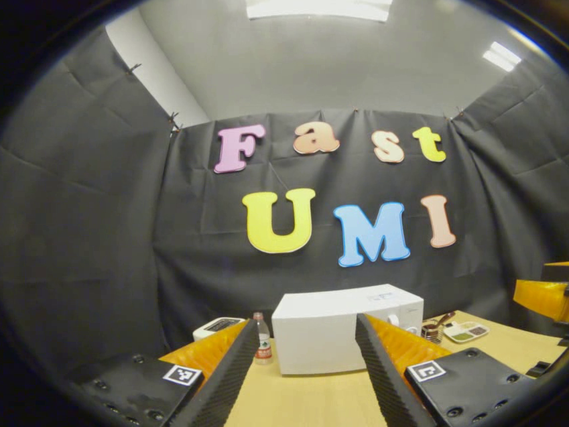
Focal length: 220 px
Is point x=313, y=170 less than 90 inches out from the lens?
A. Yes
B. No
A
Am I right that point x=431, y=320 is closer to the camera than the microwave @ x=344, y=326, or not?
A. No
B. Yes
A
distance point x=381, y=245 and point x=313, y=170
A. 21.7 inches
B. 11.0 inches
A
